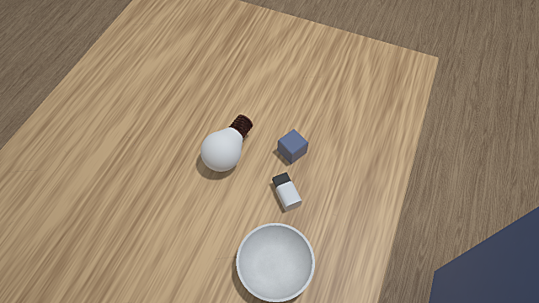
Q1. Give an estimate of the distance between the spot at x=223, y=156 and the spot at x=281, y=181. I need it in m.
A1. 0.081 m

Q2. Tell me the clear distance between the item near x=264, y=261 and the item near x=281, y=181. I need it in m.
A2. 0.025 m

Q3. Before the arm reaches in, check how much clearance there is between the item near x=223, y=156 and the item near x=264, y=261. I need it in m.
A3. 0.087 m

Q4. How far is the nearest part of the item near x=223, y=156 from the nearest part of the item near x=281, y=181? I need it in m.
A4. 0.049 m

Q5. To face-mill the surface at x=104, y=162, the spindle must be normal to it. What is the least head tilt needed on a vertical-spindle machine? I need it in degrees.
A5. 0°

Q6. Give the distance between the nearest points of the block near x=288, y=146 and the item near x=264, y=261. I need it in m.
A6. 0.093 m

